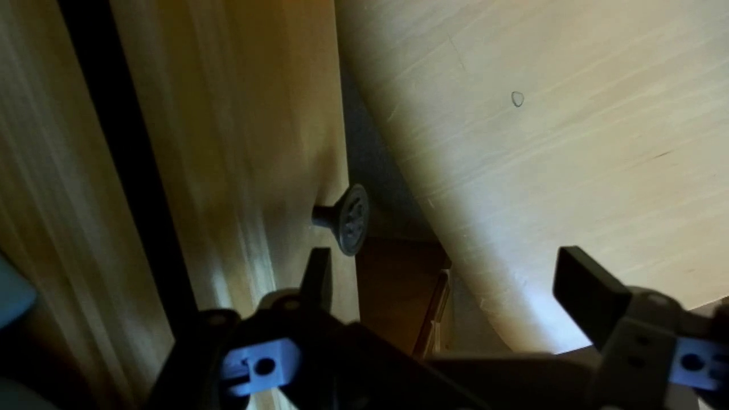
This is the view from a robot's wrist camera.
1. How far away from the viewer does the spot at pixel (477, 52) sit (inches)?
14.5 inches.
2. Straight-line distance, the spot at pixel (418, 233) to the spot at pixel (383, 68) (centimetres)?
56.9 centimetres.
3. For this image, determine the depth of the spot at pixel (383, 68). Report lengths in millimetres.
399 millimetres.
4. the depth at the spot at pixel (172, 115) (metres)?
0.118 metres.
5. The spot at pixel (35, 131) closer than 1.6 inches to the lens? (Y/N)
N.
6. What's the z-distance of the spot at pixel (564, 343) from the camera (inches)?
17.5 inches.
